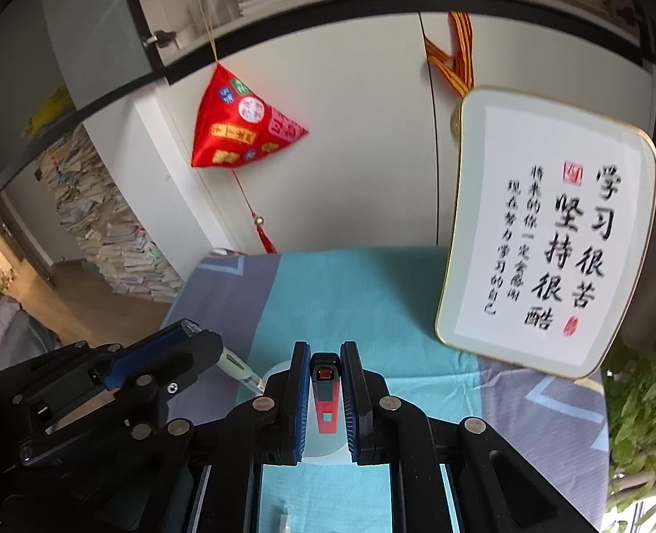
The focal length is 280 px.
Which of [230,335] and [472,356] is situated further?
[230,335]

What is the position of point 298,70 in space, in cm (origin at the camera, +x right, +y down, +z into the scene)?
(-4.8, -33.1, 38.3)

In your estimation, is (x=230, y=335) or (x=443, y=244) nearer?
(x=230, y=335)

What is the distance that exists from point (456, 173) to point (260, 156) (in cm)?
36.1

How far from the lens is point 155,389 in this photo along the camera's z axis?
0.274ft

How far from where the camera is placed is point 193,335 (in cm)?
11.7

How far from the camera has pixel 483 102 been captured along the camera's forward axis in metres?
0.165

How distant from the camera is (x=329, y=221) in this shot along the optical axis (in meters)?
0.619

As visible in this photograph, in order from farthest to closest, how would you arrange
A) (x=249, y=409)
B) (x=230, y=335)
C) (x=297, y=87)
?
1. (x=297, y=87)
2. (x=230, y=335)
3. (x=249, y=409)

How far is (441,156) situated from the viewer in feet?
1.475

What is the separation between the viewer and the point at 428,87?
1.196ft

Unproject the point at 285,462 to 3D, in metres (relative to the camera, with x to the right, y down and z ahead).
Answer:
(-0.012, 0.056, 0.065)

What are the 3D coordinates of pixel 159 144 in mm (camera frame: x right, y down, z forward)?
(-362, -267, 481)

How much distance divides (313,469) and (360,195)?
1.596 feet

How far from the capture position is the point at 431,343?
266 millimetres

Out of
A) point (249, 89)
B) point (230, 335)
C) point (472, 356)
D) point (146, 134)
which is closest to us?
point (472, 356)

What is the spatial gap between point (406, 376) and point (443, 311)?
0.237ft

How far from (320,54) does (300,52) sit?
3.4 cm

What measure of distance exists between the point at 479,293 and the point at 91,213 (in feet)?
4.344

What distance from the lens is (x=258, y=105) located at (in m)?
0.385

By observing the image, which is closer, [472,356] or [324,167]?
[472,356]

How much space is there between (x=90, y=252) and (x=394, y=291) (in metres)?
1.569

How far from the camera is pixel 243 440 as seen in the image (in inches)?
2.37
